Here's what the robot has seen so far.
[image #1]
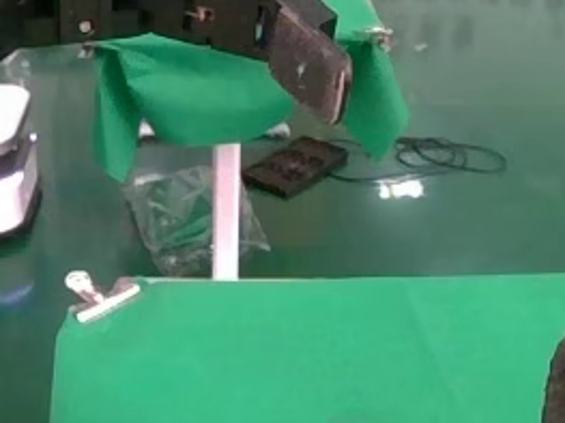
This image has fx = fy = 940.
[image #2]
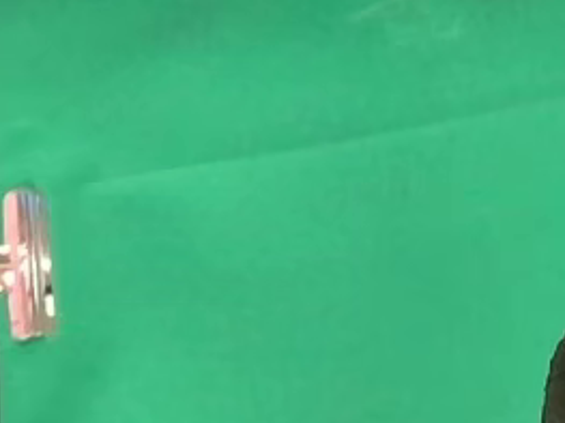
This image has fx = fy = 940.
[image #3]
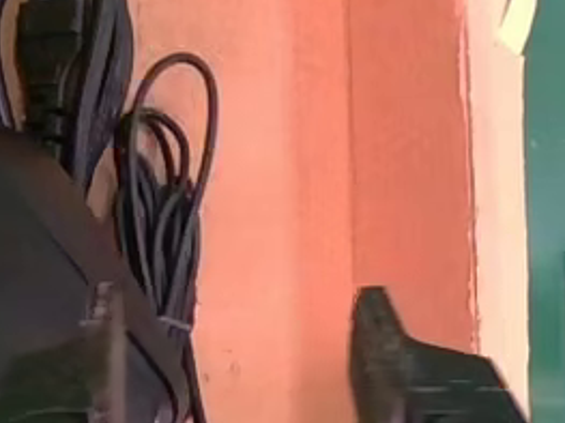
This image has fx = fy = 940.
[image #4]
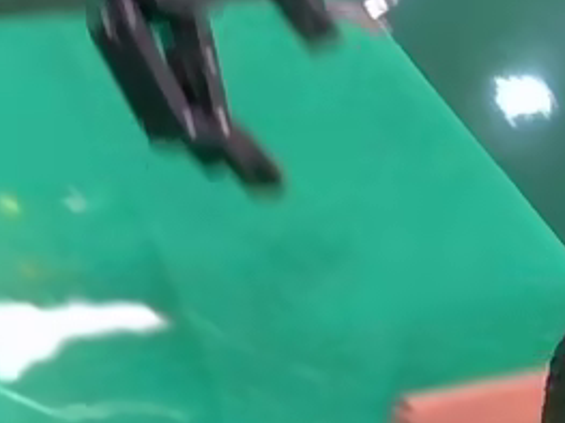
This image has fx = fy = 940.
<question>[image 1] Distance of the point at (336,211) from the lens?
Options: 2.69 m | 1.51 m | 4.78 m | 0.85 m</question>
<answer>2.69 m</answer>
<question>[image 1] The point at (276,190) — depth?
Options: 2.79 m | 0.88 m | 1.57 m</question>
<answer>2.79 m</answer>
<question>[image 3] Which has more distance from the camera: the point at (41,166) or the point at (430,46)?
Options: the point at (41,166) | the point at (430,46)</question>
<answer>the point at (430,46)</answer>
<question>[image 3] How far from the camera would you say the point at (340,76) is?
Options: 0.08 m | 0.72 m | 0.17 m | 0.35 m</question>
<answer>0.35 m</answer>
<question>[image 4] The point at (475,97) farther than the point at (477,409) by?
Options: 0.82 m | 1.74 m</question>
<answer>1.74 m</answer>
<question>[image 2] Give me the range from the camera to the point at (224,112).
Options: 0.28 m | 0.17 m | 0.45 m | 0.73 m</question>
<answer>0.45 m</answer>
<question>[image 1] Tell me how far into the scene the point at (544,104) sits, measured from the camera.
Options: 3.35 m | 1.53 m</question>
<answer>3.35 m</answer>
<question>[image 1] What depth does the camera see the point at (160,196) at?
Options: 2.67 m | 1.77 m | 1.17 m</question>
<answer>2.67 m</answer>
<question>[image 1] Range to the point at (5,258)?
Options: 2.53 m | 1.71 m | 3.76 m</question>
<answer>2.53 m</answer>
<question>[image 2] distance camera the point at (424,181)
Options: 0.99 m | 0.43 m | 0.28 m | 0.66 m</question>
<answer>0.43 m</answer>
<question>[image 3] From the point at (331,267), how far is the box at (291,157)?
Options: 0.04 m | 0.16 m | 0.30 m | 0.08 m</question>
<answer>0.04 m</answer>
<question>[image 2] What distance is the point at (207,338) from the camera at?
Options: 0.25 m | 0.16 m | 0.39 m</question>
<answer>0.39 m</answer>
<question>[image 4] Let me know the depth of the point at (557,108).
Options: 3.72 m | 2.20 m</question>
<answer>2.20 m</answer>
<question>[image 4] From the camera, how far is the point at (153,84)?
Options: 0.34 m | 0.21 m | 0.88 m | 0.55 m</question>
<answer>0.34 m</answer>
